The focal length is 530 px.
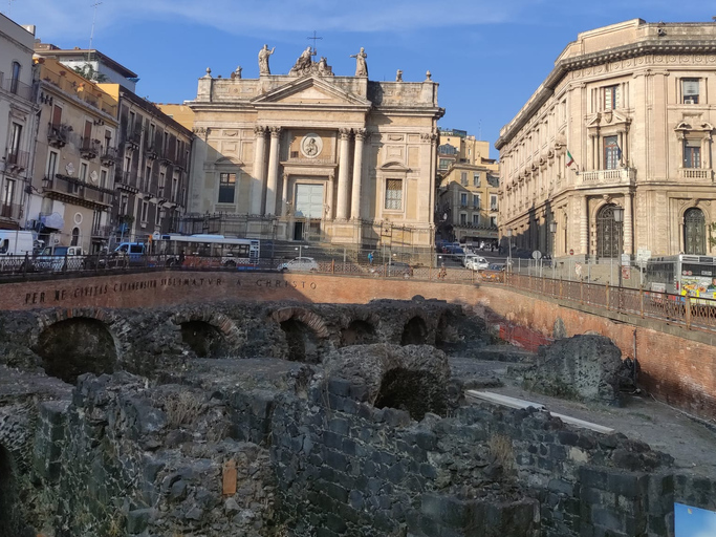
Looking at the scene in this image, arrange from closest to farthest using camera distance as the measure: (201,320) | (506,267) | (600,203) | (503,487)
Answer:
(503,487), (201,320), (506,267), (600,203)

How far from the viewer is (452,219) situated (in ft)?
238

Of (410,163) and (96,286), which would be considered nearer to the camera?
(96,286)

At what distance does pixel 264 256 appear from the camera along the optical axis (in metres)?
38.4

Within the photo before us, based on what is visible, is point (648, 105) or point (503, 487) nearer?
point (503, 487)

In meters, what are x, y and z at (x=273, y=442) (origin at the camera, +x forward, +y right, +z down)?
(8.35, -1.34, 2.73)

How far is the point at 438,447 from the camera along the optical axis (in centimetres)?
630

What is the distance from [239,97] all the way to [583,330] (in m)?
37.1

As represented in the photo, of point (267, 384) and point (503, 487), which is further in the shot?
point (267, 384)

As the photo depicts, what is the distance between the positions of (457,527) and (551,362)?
9.10 metres

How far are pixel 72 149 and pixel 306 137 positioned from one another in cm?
1827

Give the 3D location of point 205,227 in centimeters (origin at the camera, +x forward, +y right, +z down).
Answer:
(4474, -1285, -350)

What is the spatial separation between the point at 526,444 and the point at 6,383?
28.8 ft

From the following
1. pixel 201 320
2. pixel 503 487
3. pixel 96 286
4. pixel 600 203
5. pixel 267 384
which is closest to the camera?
pixel 503 487

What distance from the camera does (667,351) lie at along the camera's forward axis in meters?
13.5

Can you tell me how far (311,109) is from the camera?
143 feet

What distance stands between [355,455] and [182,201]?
46.1 m

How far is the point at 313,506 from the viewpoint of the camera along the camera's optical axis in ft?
24.8

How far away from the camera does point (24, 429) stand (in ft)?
28.4

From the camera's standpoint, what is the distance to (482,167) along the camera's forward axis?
74.8 m

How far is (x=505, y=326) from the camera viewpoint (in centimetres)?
2813

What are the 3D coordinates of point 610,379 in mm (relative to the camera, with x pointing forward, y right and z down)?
(13022, 6158, 2696)

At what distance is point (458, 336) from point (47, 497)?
21118 mm
